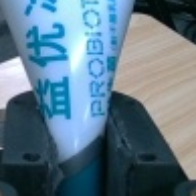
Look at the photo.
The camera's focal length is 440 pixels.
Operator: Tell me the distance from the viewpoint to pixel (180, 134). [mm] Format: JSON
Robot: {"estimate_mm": 418}
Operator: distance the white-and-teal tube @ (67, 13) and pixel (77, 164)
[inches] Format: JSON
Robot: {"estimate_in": 1.2}
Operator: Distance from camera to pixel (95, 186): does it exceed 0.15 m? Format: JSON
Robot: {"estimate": false}
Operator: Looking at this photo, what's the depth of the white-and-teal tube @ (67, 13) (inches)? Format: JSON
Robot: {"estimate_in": 3.1}
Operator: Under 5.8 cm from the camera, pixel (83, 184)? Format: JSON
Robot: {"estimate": false}
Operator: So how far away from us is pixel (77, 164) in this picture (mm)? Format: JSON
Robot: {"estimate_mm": 87}
